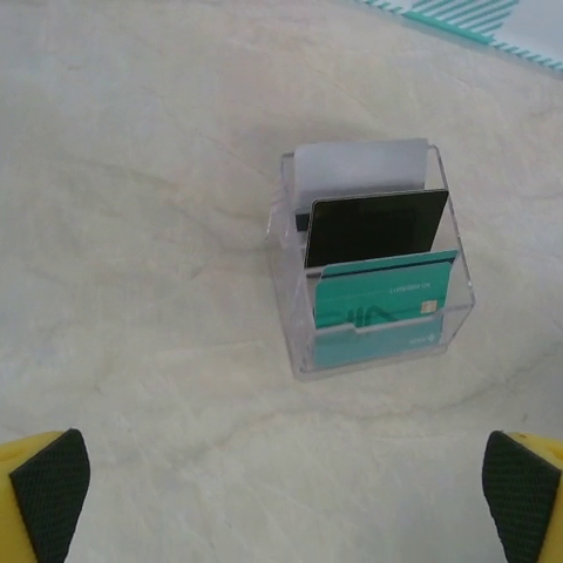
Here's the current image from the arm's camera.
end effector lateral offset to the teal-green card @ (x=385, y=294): Right 5.9 centimetres
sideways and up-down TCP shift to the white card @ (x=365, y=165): Right 4.8 centimetres and up 1.6 centimetres
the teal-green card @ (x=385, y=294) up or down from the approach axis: Down
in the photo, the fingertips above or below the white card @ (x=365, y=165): Below
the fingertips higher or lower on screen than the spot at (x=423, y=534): Higher
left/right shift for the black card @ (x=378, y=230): Right 5.6 centimetres
